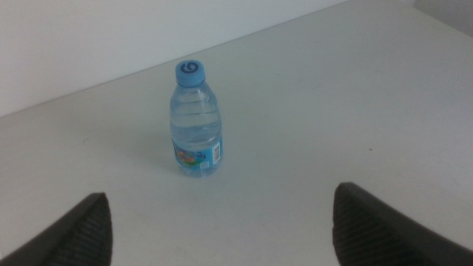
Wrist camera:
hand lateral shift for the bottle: left: 0.9 inches
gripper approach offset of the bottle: 11.3 inches
